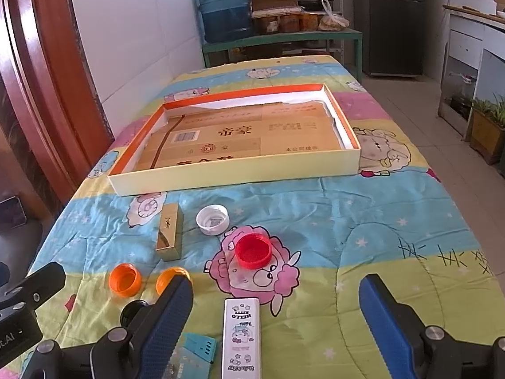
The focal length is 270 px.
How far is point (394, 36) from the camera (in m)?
1.853
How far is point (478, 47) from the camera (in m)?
0.937
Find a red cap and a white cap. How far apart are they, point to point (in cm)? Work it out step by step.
Red cap: pixel (252, 251), depth ≈ 22.9 cm
White cap: pixel (213, 220), depth ≈ 25.9 cm
Offset in the image plane ≈ 4.8 cm
Depth offset = 25.9 − 22.9 = 3.0 cm
Distance = √(offset in the image plane² + depth offset²) = √(4.8² + 3.0²) = 5.7 cm
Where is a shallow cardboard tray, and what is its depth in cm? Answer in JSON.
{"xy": [232, 178], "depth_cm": 29.5}
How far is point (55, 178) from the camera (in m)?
0.399
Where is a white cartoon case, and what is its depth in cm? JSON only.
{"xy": [241, 349], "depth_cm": 15.9}
